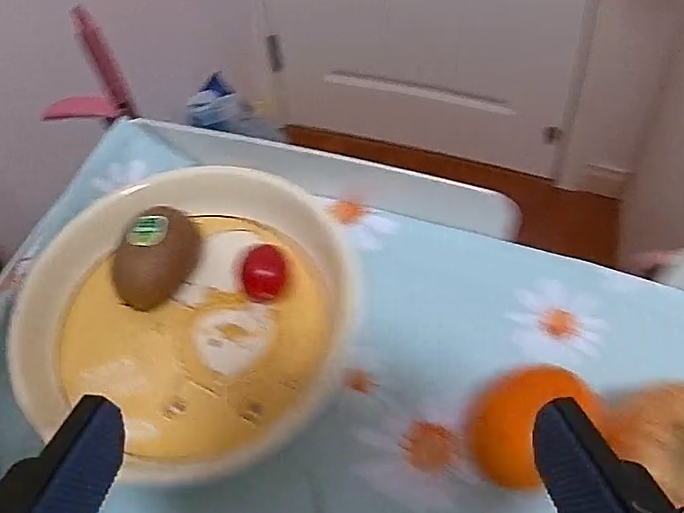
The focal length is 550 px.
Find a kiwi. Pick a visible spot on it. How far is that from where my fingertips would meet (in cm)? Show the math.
Where the fingertips would meet: pixel (328, 406), depth ≈ 12.9 cm
Kiwi: pixel (159, 247), depth ≈ 29.8 cm
Ahead = object depth − fingertip depth = 29.8 − 12.9 = 16.9 cm
Right of the fingertips ≈ -9.2 cm
Down from the fingertips ≈ -4.0 cm
Straight-line distance = √(ahead² + right² + down²) = √(16.9² + (-9.2)² + (-4.0)²) = 19.7 cm
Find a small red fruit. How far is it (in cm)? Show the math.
Pixel: (265, 268)
Opposite edges: (264, 244), (264, 301)
Span in pixels = 301 − 244 = 57 px
Actual span ≈ 3.1 cm
Distance from the camera = focal length × actual span / span in pixels = 550 × 3.1 / 57 = 29.9 cm
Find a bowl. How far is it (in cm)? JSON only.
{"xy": [224, 191], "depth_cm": 34.3}
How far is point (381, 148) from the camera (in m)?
1.47
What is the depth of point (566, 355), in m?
0.28
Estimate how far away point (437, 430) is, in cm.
26.2
